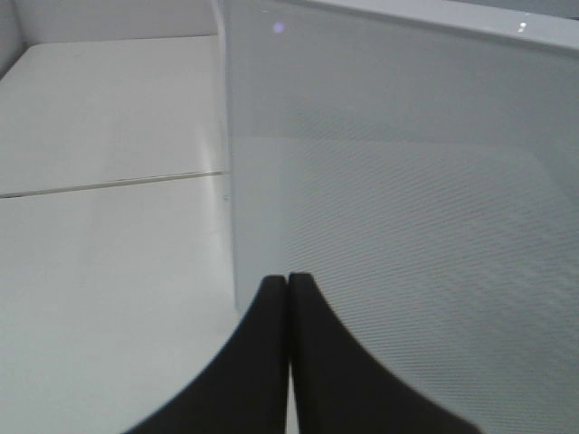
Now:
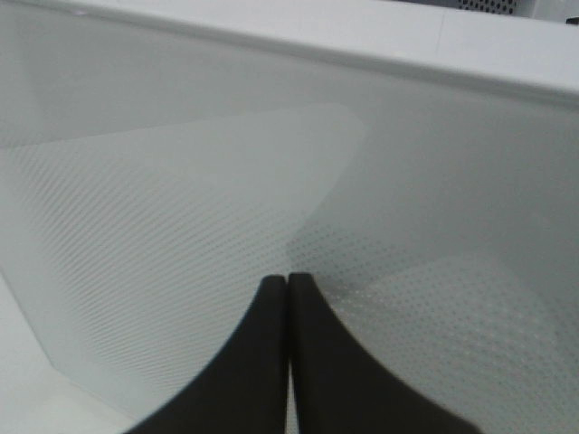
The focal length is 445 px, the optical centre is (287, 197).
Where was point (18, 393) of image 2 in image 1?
[218, 331]
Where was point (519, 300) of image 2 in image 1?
out of view
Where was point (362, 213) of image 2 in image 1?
out of view
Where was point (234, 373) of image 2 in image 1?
on the gripper
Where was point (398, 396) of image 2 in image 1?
on the gripper
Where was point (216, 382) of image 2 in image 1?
on the gripper
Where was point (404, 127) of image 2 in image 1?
out of view
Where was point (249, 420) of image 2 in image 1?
on the gripper
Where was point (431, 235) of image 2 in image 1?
out of view
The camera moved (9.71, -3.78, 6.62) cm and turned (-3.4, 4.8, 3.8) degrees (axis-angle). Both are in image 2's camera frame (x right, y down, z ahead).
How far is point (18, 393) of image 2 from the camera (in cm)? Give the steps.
Same point in image 1: (218, 331)
Lens distortion: small
With the camera's turn undone = (218, 331) rotated by (3.4, -4.8, -3.8) degrees = (189, 310)
Parallax in x = 189 - 18 = 171 px
Pixels from centre = 189 - 287 = -98 px
Depth = (focal length * move right - pixels from centre * move ahead) / parallax = (445 * 9.71 - (-98) * 6.62) / 171 = (4320.95 - (-648.76)) / 171 = 4969.71 / 171 = 29.1 cm
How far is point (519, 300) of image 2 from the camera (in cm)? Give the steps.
Same point in image 1: out of view, so can't triangulate
Depth ~ 10.3 cm
